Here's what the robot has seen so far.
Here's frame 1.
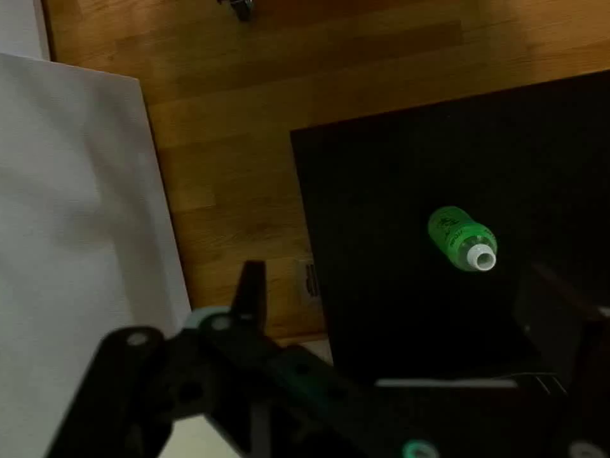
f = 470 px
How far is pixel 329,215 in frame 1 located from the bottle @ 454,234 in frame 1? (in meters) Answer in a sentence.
The vector from pixel 329,215 in frame 1 to the bottle @ 454,234 in frame 1 has a length of 0.224 m.

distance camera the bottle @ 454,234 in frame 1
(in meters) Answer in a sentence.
Relative to the camera, the bottle @ 454,234 in frame 1 sits at a depth of 0.631 m.

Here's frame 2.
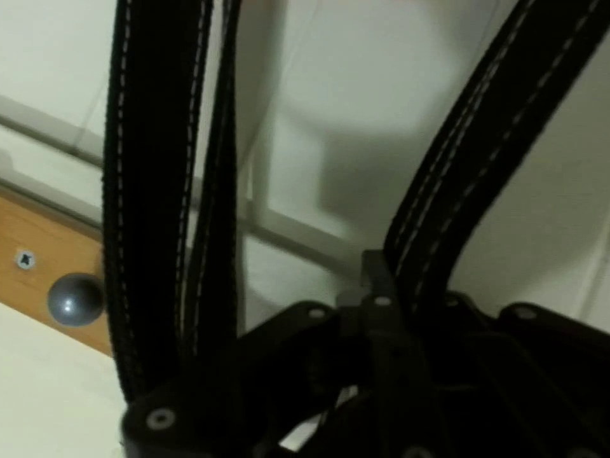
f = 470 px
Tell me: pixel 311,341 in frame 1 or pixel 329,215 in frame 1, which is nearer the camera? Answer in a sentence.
Of pixel 311,341 in frame 1 and pixel 329,215 in frame 1, the shallower in depth is pixel 329,215 in frame 1.

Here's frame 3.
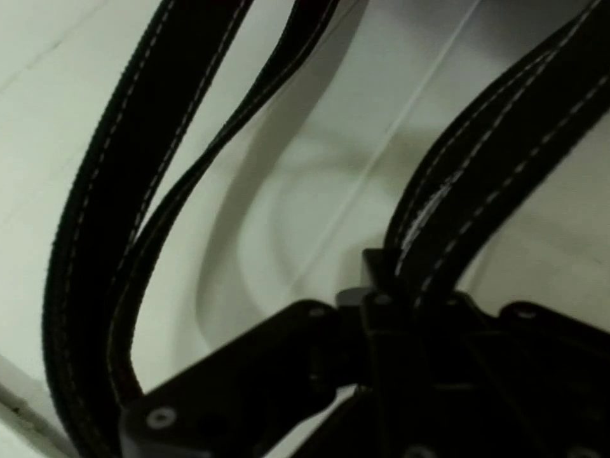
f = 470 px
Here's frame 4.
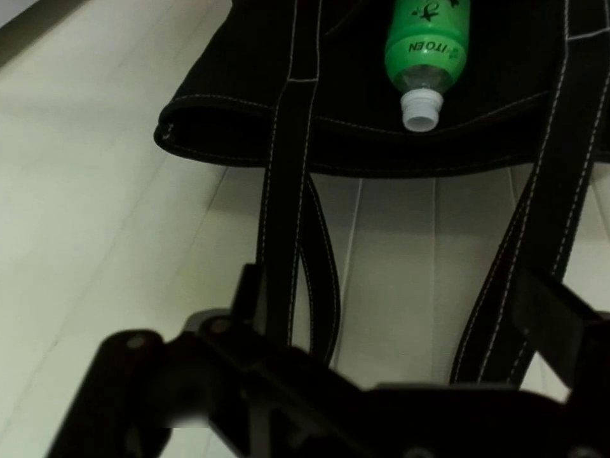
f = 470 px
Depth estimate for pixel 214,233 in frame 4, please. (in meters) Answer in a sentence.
The depth of pixel 214,233 in frame 4 is 0.493 m.

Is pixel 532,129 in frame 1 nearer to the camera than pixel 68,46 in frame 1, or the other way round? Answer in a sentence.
From the camera's viewpoint, the closer of pixel 68,46 in frame 1 and pixel 532,129 in frame 1 is pixel 532,129 in frame 1.

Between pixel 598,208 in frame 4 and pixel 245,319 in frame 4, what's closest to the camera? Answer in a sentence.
Of pixel 598,208 in frame 4 and pixel 245,319 in frame 4, the camera is closer to pixel 245,319 in frame 4.

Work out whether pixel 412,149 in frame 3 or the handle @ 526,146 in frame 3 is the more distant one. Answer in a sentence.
Ranking pixel 412,149 in frame 3 and the handle @ 526,146 in frame 3 by depth, the farther comes out as pixel 412,149 in frame 3.

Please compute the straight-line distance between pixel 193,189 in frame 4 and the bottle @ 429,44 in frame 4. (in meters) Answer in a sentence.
The bottle @ 429,44 in frame 4 lies at a distance from pixel 193,189 in frame 4 of about 0.308 m.

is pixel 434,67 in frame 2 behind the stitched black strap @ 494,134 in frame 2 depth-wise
Yes

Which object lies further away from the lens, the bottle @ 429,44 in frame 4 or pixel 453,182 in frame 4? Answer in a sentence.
Checking the bottle @ 429,44 in frame 4 against pixel 453,182 in frame 4, the farther from the camera turns out to be pixel 453,182 in frame 4.

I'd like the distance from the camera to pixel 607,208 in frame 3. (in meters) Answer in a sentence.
The camera depth at pixel 607,208 in frame 3 is 0.258 m.

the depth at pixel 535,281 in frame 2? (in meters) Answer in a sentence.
From where the picture was taken, pixel 535,281 in frame 2 is about 0.214 m away.

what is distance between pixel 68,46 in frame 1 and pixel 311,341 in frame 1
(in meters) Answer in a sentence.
The segment joining pixel 68,46 in frame 1 and pixel 311,341 in frame 1 has a length of 1.010 m.

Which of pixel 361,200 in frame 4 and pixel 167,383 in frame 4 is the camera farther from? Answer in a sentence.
Between pixel 361,200 in frame 4 and pixel 167,383 in frame 4, the object deeper in the scene is pixel 361,200 in frame 4.

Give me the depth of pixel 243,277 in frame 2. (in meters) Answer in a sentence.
Pixel 243,277 in frame 2 appears at a camera distance of 0.219 m.

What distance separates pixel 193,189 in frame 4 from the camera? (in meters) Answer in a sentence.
The estimated depth of pixel 193,189 in frame 4 from the camera is 0.541 m.

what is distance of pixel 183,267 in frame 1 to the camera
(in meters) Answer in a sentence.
Pixel 183,267 in frame 1 appears at a camera distance of 1.311 m.

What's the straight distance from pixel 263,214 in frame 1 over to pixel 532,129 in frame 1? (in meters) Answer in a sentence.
A straight line from pixel 263,214 in frame 1 to pixel 532,129 in frame 1 would be 0.715 m long.

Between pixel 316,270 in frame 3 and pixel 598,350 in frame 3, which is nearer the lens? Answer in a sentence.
Of pixel 598,350 in frame 3 and pixel 316,270 in frame 3, the camera is closer to pixel 598,350 in frame 3.

